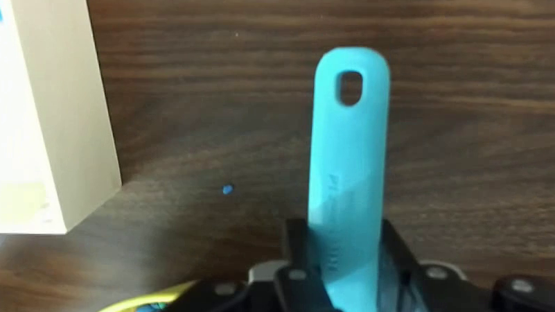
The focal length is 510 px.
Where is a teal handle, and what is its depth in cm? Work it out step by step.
Position in the image: (350, 158)
Edge pixels: (308, 208), (382, 205)
Apparent span = sqrt((382 - 308)^2 + (208 - 205)^2) = 74 px
Real span ≈ 2.2 cm
Depth = focal length * real span / apparent span = 510 * 2.2 / 74 = 15.2 cm
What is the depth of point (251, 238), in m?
0.29
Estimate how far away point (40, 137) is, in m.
0.22
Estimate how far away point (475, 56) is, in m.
0.23
